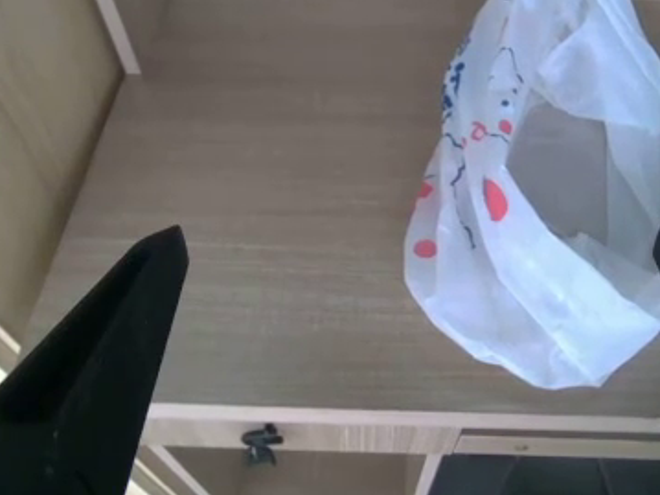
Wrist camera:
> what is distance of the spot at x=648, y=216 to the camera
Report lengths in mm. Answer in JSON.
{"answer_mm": 461}
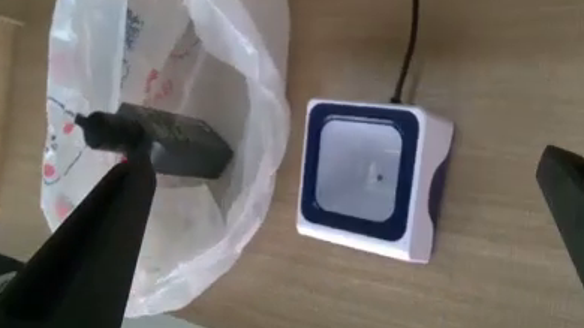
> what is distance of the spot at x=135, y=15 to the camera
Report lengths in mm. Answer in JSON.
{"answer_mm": 464}
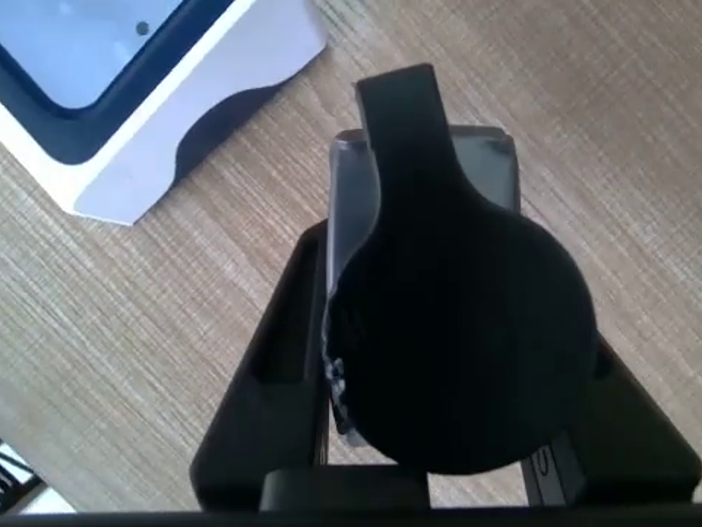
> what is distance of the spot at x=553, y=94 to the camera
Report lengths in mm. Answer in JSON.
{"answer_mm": 190}
